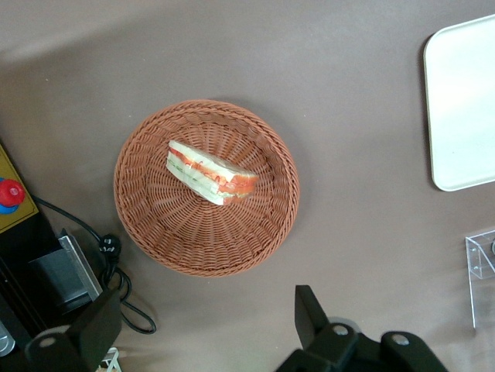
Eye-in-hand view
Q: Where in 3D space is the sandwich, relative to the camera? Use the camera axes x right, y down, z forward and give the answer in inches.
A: (-2.3, -1.0, 18.0)
